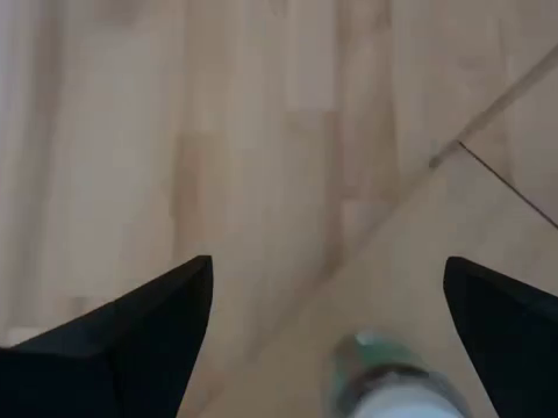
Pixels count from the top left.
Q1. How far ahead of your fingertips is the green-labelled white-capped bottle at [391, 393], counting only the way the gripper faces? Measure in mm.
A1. 20mm

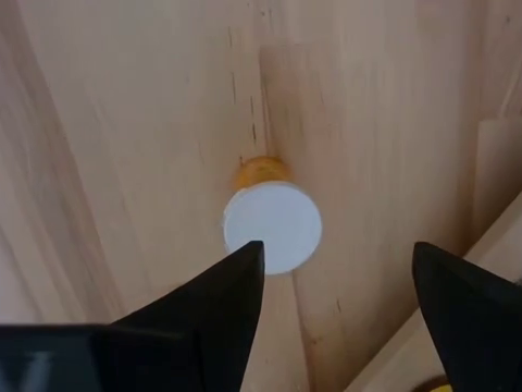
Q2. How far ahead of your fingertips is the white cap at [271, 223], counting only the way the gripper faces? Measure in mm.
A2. 48mm

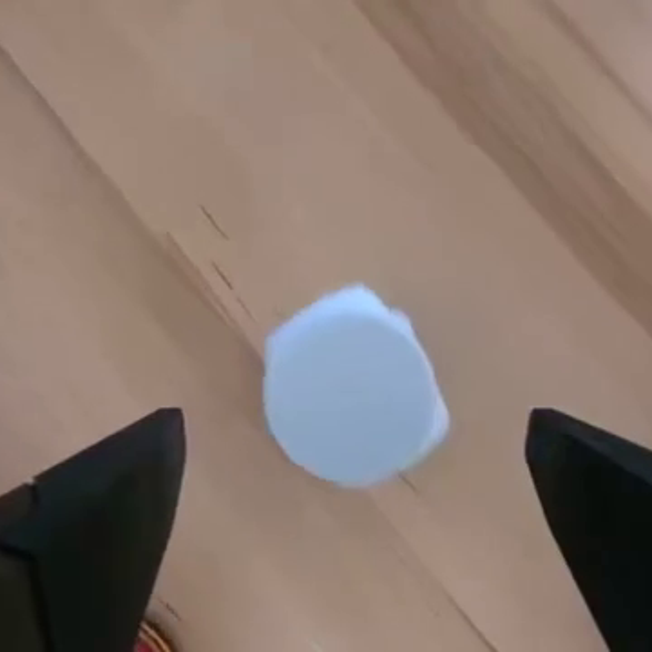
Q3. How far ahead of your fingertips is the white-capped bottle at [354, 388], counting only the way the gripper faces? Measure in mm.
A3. 29mm

